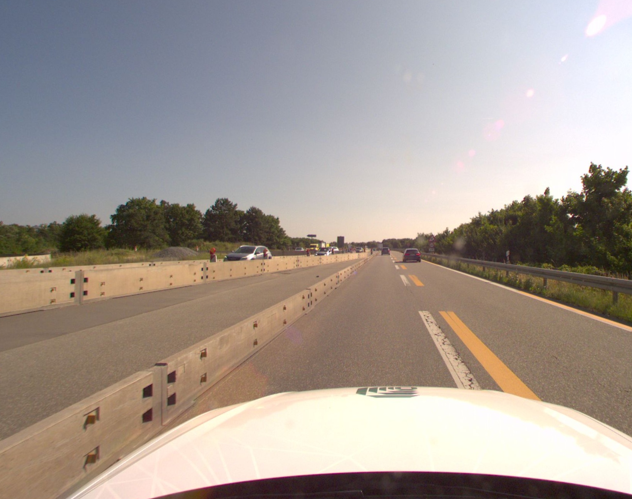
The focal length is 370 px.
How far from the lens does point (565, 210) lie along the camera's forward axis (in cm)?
2062

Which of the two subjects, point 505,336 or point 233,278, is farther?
point 233,278

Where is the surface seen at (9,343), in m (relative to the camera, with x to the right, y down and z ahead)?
(-4.72, 1.46, 6.90)

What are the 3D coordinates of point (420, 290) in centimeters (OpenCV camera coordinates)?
(367, 140, 1241)

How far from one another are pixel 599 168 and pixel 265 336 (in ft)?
72.9

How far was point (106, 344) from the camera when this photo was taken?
258 inches

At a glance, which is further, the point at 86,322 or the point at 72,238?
the point at 72,238

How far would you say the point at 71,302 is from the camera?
10.9 meters

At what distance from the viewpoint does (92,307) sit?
10376 millimetres

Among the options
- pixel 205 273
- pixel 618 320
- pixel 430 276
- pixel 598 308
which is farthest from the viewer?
pixel 430 276

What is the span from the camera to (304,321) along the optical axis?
305 inches

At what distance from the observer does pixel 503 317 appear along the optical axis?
7.31m

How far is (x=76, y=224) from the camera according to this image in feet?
292

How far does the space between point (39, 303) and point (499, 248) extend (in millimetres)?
25630

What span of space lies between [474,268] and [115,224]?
7730 cm

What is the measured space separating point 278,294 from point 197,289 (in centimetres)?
357

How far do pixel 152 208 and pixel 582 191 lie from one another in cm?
7819

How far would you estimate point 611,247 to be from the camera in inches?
575

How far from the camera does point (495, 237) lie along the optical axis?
29535mm

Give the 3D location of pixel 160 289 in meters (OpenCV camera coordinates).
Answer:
(-5.17, 1.36, 14.14)

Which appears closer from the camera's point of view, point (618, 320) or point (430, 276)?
point (618, 320)

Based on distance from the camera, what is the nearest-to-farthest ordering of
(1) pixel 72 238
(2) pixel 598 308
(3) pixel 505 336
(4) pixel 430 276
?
(3) pixel 505 336 < (2) pixel 598 308 < (4) pixel 430 276 < (1) pixel 72 238

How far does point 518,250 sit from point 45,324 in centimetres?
2543
